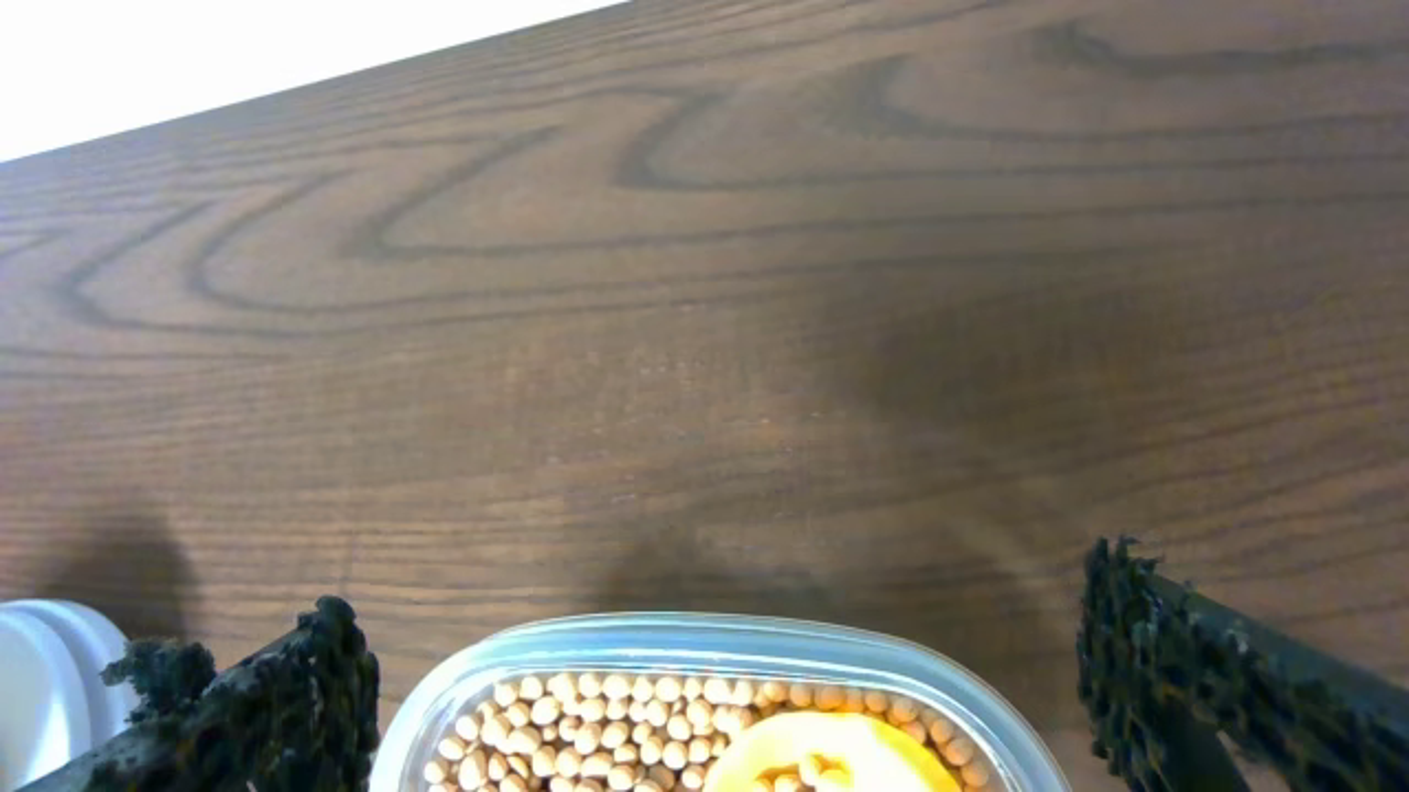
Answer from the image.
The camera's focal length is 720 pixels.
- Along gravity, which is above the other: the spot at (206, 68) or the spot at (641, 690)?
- The spot at (641, 690)
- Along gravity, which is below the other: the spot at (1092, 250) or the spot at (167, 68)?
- The spot at (1092, 250)
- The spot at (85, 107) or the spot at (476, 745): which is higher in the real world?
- The spot at (476, 745)
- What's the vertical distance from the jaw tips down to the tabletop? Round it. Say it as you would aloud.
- Fourteen centimetres
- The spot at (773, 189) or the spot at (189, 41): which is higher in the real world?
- The spot at (189, 41)
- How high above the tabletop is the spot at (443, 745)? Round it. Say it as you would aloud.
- Six centimetres
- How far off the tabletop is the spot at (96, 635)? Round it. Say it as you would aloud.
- Two centimetres
